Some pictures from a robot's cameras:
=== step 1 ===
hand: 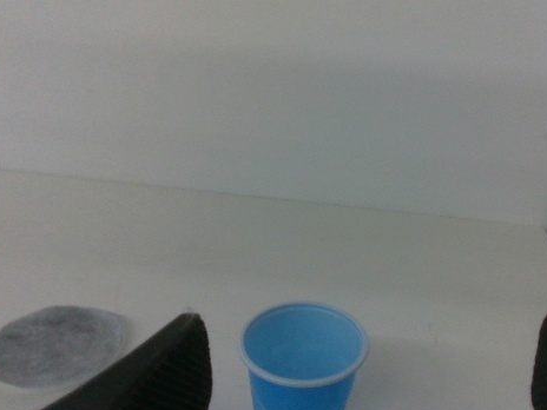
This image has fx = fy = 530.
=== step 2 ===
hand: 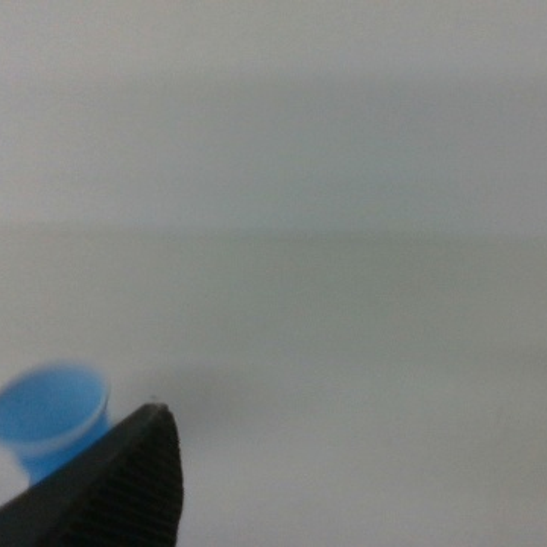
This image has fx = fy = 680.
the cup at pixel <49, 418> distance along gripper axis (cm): 27.2
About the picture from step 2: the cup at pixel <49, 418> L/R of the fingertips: left
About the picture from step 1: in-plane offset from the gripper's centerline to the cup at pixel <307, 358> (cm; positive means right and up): -3.0, -13.1
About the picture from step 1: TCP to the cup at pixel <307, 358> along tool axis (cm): 18.5
